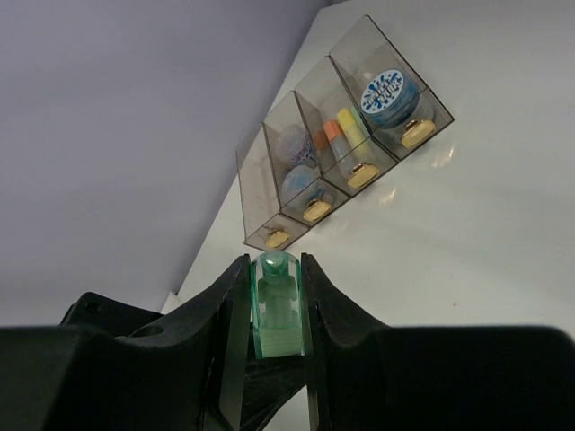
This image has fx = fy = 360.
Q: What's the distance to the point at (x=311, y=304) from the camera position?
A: 93 millimetres
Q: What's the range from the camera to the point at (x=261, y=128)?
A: 632 millimetres
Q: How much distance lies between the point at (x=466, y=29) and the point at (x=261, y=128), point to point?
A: 342 millimetres
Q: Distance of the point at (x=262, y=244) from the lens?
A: 521 millimetres
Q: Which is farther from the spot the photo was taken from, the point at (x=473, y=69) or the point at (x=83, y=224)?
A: the point at (x=83, y=224)
